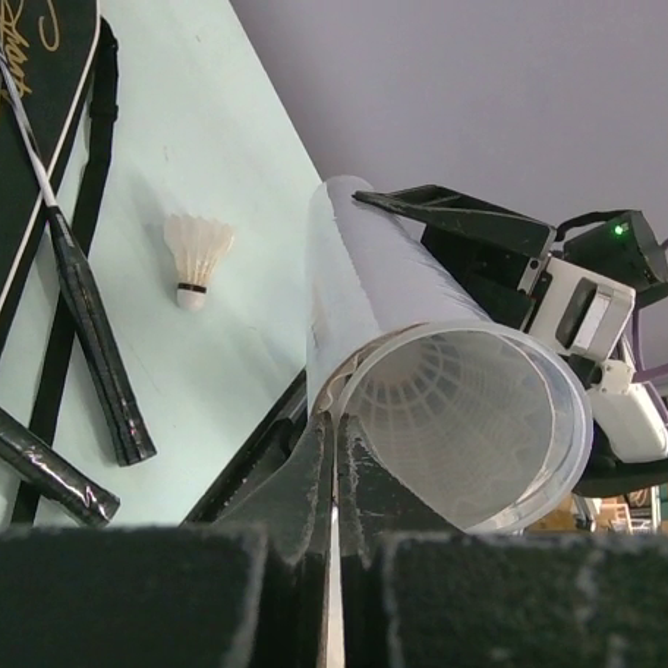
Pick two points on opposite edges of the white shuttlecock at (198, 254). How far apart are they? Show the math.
Actual size ≈ 8.3 cm
Edge pixels: (198, 217), (198, 308)
Size in the image = 308 - 217 = 91 px
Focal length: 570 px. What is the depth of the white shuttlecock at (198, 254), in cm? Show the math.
Depth = focal length * actual size / size in the image = 570 * 8.3 / 91 = 52.0 cm
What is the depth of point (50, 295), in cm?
43.7
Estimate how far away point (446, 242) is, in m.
0.394
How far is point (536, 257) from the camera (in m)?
0.352
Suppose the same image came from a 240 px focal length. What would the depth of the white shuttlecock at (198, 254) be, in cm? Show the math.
Depth = focal length * actual size / size in the image = 240 * 8.3 / 91 = 21.9 cm
